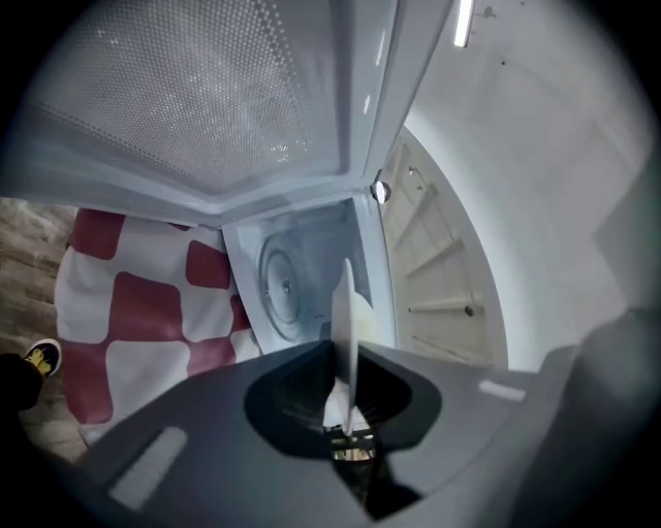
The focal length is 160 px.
From where this photo was taken, how far away is pixel (225, 361)?
[a] 4 inches
[b] 7 inches
[c] 13 inches
[b]
Determine the distance from pixel (225, 361) to pixel (448, 168).
[a] 86 inches
[b] 59 inches
[a]
Would pixel (269, 345) be farther from the viewpoint than pixel (374, 130)?
[a] No
[b] Yes
[b]
Let me check the distance from pixel (374, 130) to pixel (247, 259).
[a] 10 inches
[b] 14 inches
[a]
